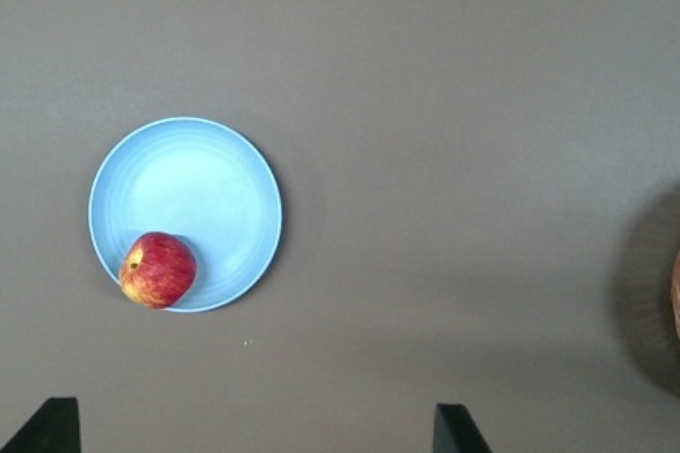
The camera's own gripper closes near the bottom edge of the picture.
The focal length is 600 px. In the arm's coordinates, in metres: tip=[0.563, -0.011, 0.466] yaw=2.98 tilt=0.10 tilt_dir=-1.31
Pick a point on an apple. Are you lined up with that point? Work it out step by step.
Apple: at (157, 273)
Spot straight below the gripper: (304, 269)
Error right in the picture ≈ -0.139 m
Error up in the picture ≈ 0.004 m
Picture right, in the arm's axes = (cos(yaw), sin(yaw)) = (cos(2.98), sin(2.98)) = (-0.987, 0.161)
Picture up, in the arm's axes = (-sin(yaw), cos(yaw)) = (-0.161, -0.987)
Move = error right × picture right + error up × picture up = -0.139 × (-0.987, 0.161) + 0.004 × (-0.161, -0.987) = (0.137, -0.026) m
Goal = tip + move = (0.563, -0.011) + (0.137, -0.026) = (0.700, -0.037) m
Length of the move = √(0.137² + (-0.026)²) = 0.139 m
Lined up (within 0.02 m)? 0.139 ≥ 0.02, so no
